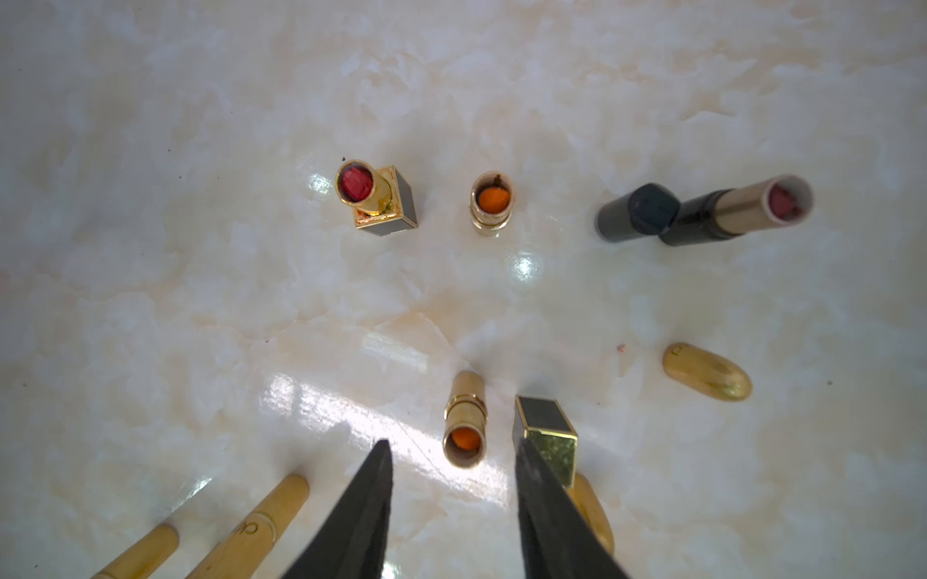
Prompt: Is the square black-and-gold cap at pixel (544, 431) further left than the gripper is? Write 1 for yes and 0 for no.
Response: 0

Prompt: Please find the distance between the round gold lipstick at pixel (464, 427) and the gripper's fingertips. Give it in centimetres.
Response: Approximately 2.8 cm

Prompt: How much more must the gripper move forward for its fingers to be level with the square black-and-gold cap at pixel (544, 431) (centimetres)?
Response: Approximately 3.5 cm

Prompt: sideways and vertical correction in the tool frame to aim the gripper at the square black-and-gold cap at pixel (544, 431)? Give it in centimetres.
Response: Right: 3.9 cm, down: 3.0 cm

